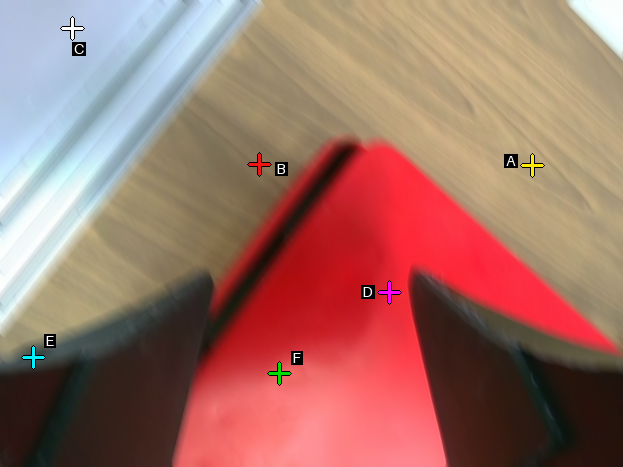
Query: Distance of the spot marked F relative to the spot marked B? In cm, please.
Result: roughly 12.7 cm
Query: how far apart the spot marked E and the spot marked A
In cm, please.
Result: My estimate is 31.1 cm.
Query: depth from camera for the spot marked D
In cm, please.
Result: It's about 17.2 cm away.
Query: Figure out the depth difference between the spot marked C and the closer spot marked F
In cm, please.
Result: I'd say 6.0 cm.
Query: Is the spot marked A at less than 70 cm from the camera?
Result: Yes
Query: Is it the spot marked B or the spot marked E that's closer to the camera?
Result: The spot marked E sits closer.
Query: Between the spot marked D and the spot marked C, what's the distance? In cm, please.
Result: It comes to 23.2 cm.
